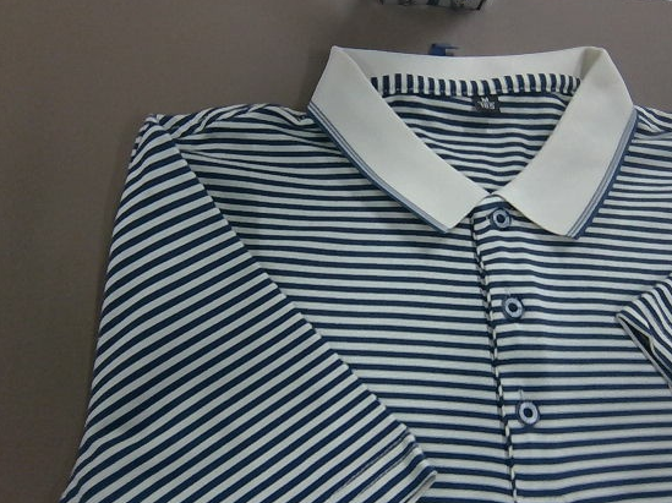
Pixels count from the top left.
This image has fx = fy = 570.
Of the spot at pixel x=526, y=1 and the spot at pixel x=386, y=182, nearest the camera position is the spot at pixel x=386, y=182.
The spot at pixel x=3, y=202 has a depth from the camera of 0.271 m.
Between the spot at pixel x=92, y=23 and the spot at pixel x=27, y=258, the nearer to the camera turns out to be the spot at pixel x=27, y=258.
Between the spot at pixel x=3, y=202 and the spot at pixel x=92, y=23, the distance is 0.115 m.
